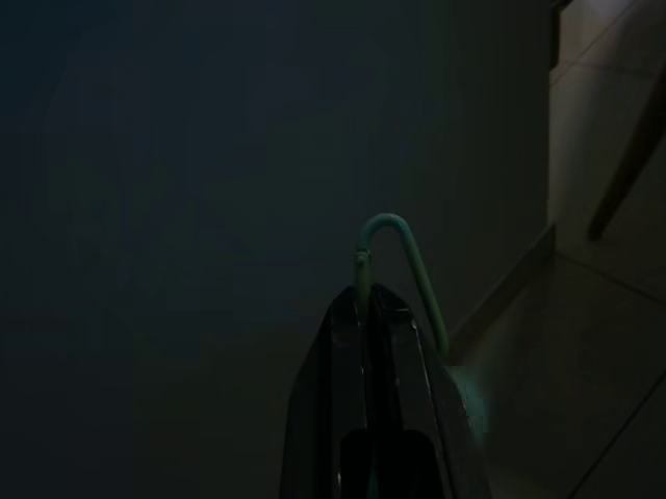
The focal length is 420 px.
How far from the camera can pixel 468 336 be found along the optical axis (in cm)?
79.1

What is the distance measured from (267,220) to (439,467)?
306 mm

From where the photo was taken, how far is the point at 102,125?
245mm

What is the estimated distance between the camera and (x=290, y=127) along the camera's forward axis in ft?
1.080

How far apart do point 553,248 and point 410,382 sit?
93.0 cm

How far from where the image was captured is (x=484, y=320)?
80.4 cm

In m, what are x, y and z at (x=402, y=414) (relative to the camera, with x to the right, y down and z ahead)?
(0.011, 0.027, 0.069)

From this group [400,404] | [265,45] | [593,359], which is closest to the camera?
[400,404]

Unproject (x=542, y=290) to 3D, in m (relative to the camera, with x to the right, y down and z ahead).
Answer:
(0.424, 0.083, 0.853)

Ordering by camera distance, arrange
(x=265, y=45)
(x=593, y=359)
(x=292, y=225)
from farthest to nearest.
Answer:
1. (x=593, y=359)
2. (x=292, y=225)
3. (x=265, y=45)

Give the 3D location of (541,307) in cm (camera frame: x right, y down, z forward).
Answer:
(41.3, 11.4, 83.5)

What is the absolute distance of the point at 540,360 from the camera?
2.594ft

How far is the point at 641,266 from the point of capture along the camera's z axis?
823 mm

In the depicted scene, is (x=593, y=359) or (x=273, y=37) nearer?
(x=273, y=37)

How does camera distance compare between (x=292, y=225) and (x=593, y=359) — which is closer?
(x=292, y=225)

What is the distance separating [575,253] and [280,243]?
75.6 cm

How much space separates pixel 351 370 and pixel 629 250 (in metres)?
0.973

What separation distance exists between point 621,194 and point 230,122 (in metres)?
0.782

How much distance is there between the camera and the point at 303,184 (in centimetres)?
36.3

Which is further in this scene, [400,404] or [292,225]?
[292,225]

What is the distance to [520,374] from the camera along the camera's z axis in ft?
2.588

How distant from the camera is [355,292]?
3.92 inches
